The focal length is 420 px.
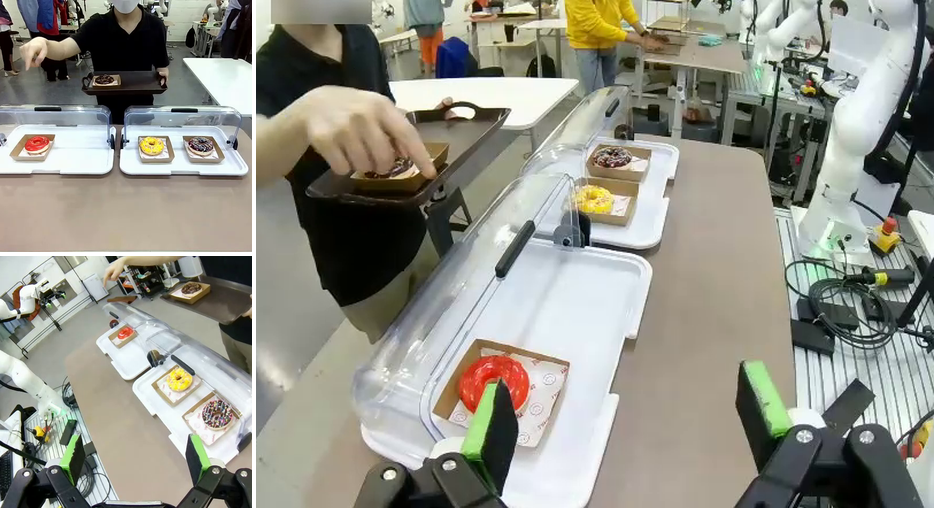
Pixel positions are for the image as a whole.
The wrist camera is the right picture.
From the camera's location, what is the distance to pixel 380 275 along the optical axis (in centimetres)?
69.7

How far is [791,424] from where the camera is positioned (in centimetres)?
9.2

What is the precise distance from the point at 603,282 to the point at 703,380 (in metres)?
0.235

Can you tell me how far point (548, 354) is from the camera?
574 millimetres

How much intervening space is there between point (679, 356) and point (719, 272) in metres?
0.223

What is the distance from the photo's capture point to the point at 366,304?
0.700 m

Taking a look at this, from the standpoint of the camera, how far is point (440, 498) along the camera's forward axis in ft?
0.274

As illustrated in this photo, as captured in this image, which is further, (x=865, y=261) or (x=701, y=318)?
(x=865, y=261)

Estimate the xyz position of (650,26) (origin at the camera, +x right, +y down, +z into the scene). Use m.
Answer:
(0.346, -1.374, 2.261)

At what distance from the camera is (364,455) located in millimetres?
418

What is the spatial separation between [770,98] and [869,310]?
5.708 feet

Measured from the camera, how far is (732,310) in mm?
692

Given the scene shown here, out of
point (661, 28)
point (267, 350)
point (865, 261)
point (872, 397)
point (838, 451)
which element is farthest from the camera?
point (661, 28)

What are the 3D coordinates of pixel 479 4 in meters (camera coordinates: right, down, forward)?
(-1.149, -2.537, 3.609)

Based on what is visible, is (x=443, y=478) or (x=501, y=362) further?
(x=501, y=362)

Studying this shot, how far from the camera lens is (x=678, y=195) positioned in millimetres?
965

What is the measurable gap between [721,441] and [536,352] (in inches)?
11.03
